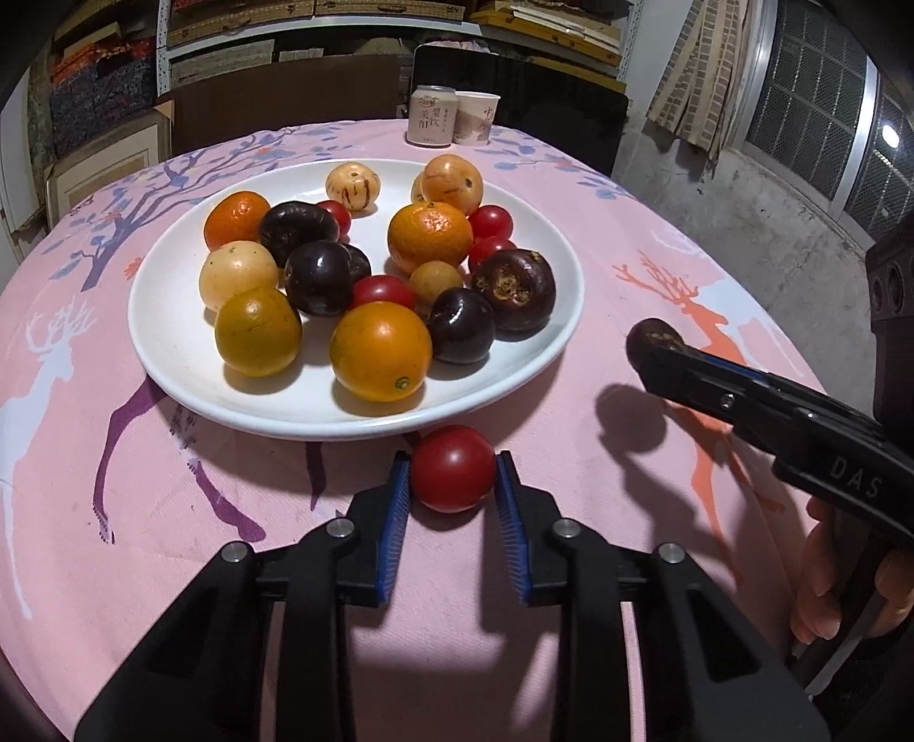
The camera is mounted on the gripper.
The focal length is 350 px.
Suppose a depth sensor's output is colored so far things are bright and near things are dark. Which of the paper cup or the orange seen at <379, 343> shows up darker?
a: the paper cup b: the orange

b

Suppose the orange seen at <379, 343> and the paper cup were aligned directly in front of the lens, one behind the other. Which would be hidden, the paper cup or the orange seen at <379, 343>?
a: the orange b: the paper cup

b

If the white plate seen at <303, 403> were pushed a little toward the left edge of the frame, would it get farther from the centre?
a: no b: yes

b

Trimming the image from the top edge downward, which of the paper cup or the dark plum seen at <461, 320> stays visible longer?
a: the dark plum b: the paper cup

a

